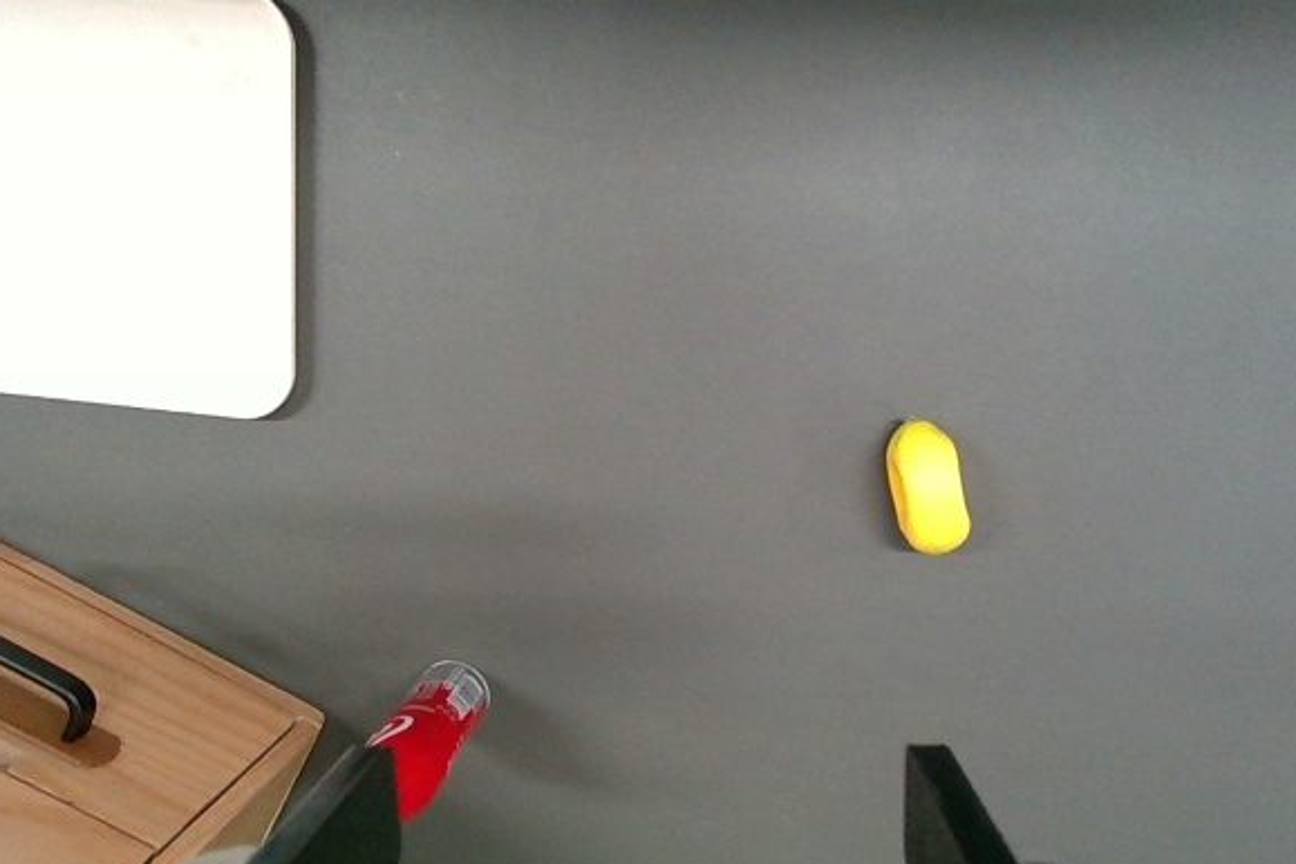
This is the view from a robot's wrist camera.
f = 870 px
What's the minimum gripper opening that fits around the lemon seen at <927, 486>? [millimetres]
46
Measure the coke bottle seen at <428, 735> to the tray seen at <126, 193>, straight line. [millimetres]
395
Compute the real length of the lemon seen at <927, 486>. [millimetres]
85
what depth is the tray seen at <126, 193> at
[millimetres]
548
